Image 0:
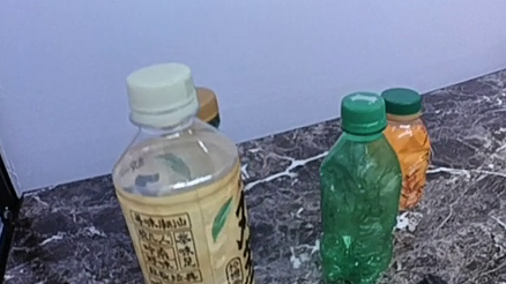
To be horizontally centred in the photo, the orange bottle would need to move left.
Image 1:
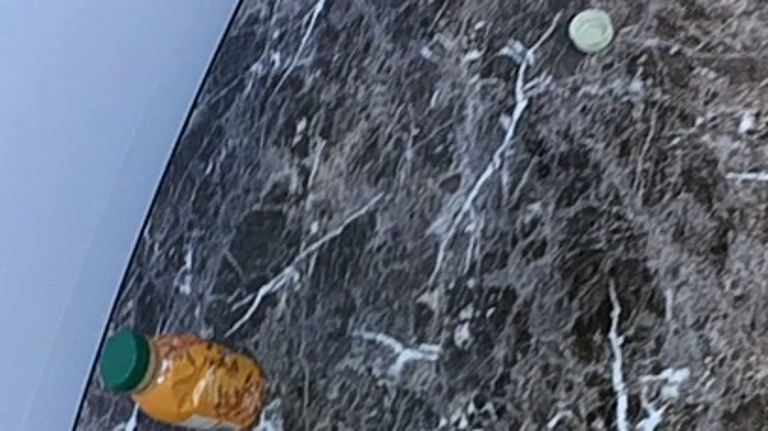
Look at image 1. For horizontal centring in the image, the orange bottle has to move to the right.
